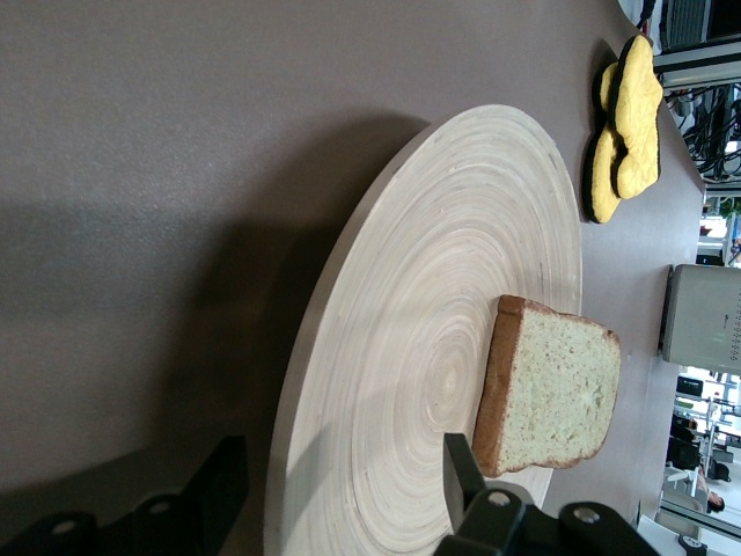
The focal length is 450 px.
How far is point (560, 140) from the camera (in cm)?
40.0
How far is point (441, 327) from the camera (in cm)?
24.0
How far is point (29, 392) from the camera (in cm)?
11.6
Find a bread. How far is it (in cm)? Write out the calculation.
Location: (549, 394)
Opposite edges: (535, 465), (564, 314)
Apparent size = sqrt((564 - 535)^2 + (465 - 314)^2) = 154 px
True size: about 10.4 cm
Distance = focal length * true size / apparent size = 450 * 10.4 / 154 = 30.4 cm
